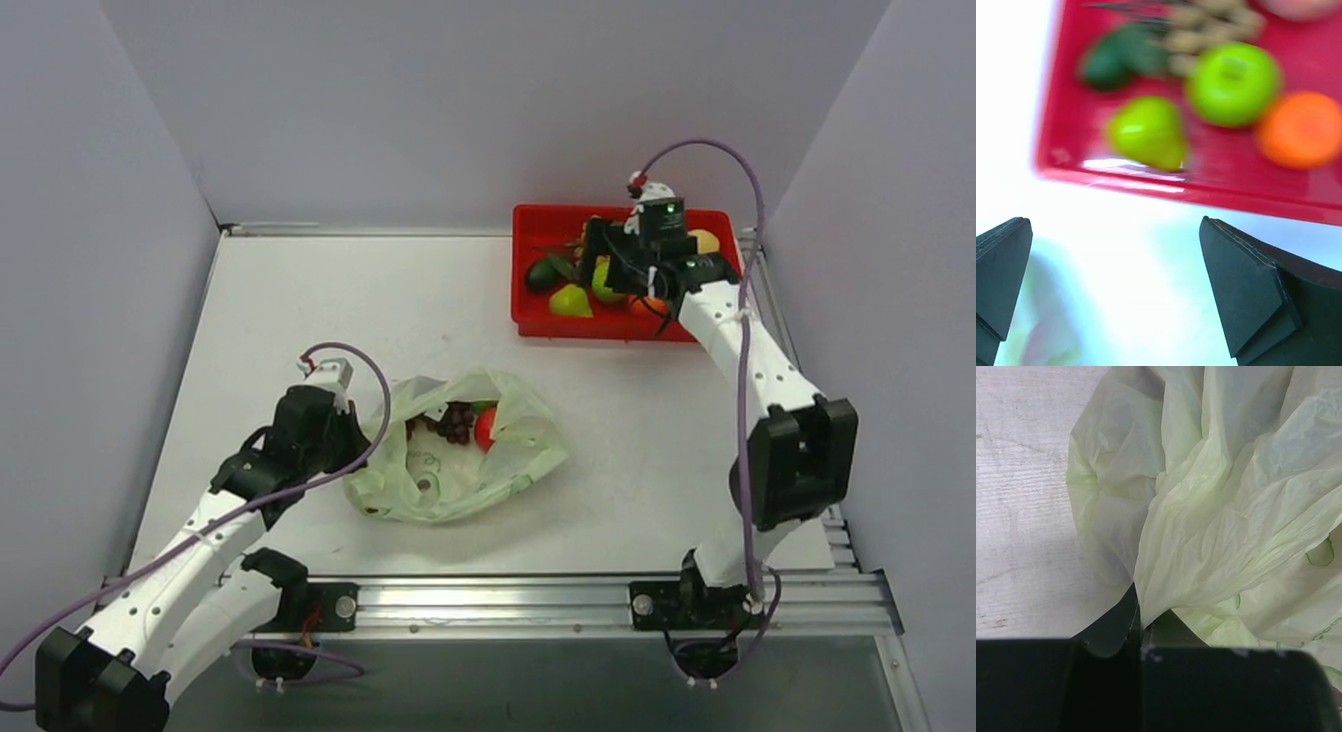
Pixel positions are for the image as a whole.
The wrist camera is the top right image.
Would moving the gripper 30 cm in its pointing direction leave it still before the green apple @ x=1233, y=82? No
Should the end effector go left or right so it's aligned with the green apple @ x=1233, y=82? Right
